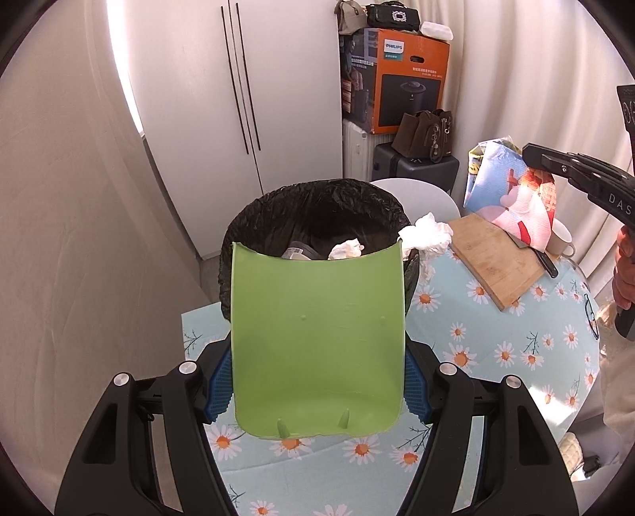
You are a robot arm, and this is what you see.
From the camera, how far is the spot at pixel (112, 223)? A rough figure will do.
52 centimeters

Please tell me whether the spot at pixel (184, 268) or the spot at pixel (219, 456) is farther from the camera.
the spot at pixel (184, 268)

What distance separates the spot at pixel (334, 118) from the camera? A rough figure will do.
115 centimeters

From the camera, how far is the spot at pixel (185, 324)? A rough figure will do.
41 centimeters

Given the spot at pixel (207, 358) and the spot at pixel (475, 93), return the one farther from the camera.
the spot at pixel (475, 93)

